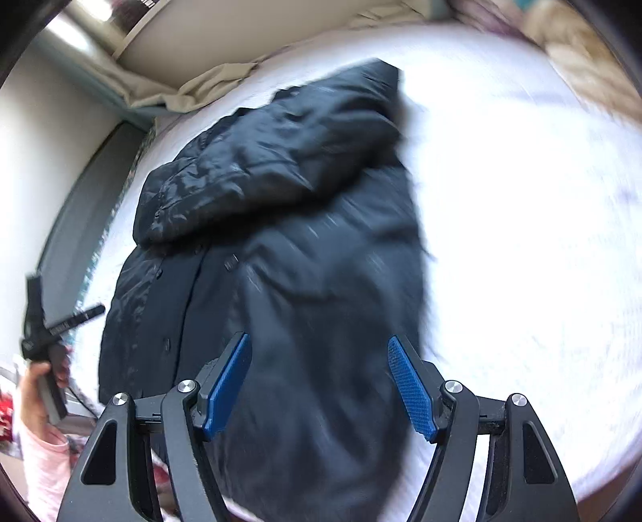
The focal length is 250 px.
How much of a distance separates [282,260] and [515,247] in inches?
7.49

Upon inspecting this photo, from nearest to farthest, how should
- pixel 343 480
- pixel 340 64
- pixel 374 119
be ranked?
pixel 343 480
pixel 374 119
pixel 340 64

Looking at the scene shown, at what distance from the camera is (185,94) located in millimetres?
672

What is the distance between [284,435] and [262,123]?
0.30 metres

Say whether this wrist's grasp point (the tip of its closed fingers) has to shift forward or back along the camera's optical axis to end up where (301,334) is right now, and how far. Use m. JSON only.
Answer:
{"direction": "forward", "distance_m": 0.036}

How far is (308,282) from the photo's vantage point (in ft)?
0.58

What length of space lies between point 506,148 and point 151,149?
118.6cm

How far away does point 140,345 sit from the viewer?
0.849 feet

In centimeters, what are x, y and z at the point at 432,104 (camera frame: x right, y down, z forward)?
(14.8, -22.2, 23.9)

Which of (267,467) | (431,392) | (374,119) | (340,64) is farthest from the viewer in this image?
(340,64)

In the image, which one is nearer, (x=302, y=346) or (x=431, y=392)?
(x=431, y=392)

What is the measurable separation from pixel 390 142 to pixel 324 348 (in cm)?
17.8

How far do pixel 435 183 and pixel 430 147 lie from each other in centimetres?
5.3

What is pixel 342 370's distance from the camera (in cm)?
14.1

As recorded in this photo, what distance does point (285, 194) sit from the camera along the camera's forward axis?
0.689 feet

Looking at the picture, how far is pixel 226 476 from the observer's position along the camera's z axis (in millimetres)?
148

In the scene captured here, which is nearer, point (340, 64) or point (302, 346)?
point (302, 346)

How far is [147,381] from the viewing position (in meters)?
0.23

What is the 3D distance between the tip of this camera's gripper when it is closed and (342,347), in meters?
0.02

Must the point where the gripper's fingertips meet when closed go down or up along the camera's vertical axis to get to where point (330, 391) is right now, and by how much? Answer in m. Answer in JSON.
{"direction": "down", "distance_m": 0.034}

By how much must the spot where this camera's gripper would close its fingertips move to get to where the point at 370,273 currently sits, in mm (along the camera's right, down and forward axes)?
(32, -38, 26)

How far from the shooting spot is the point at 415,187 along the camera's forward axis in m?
0.21

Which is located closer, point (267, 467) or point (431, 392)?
point (431, 392)

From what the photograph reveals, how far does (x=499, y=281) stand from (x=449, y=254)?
4.6cm

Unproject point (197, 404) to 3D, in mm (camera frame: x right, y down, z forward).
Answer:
(-39, 42, 66)

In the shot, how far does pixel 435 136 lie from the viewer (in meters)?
0.22

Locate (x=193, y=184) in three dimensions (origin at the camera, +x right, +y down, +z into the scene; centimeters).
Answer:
(-16.3, -11.9, 27.9)
